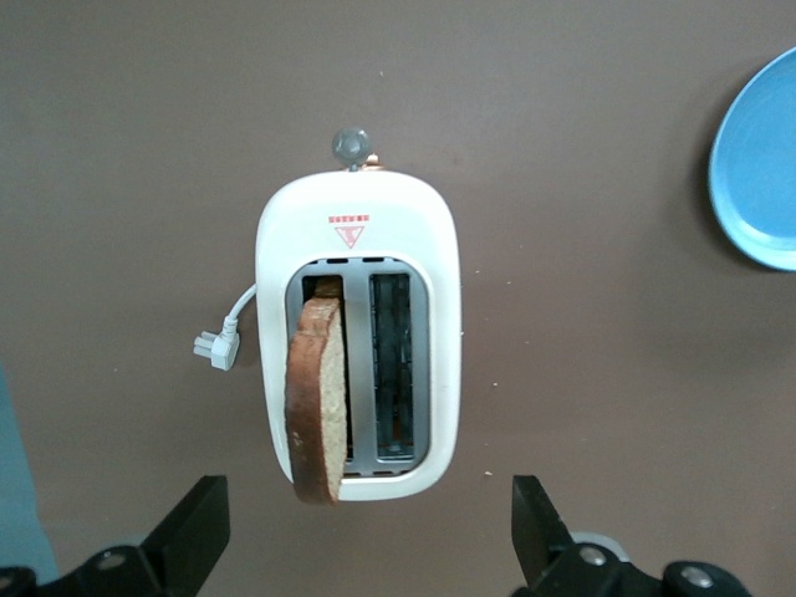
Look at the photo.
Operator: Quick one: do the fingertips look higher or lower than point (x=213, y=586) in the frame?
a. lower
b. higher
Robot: b.
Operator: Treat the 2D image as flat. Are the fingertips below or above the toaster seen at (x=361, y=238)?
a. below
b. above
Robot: a.
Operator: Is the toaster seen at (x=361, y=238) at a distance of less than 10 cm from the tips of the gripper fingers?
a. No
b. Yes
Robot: a.
